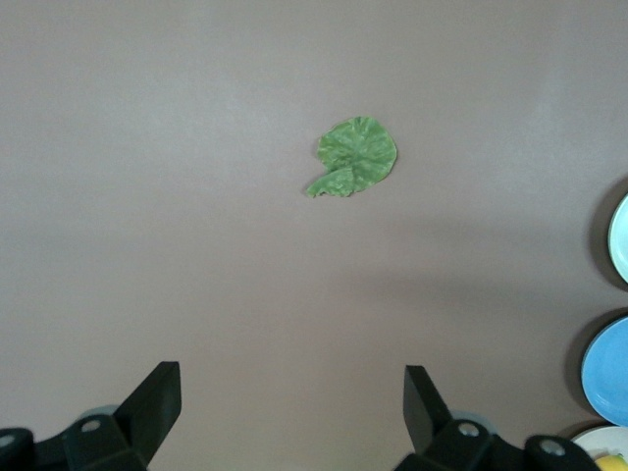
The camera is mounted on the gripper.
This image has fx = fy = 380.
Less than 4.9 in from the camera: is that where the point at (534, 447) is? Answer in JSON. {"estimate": true}
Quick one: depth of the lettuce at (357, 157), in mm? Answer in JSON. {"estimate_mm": 572}
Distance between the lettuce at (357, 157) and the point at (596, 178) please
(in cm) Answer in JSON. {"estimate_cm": 35.5}
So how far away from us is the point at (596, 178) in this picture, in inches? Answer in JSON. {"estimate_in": 22.0}
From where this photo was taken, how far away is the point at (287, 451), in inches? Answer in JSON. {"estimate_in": 26.4}
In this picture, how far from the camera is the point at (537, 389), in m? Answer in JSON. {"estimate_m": 0.621}
